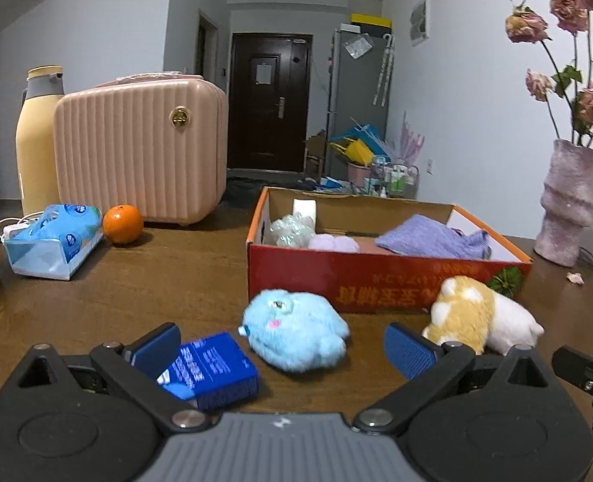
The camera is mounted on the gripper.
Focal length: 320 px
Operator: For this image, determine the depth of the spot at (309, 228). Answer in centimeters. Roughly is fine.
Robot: That's 42 centimeters.
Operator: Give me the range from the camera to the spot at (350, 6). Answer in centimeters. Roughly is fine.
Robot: Close to 327 centimeters.
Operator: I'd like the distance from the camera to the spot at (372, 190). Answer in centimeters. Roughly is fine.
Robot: Looks like 230 centimeters.
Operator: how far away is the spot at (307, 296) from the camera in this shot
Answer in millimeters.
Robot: About 286 millimeters from the camera.
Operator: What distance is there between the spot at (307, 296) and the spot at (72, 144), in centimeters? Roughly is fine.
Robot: Straight line: 47 centimeters.
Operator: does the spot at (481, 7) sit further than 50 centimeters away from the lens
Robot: Yes.
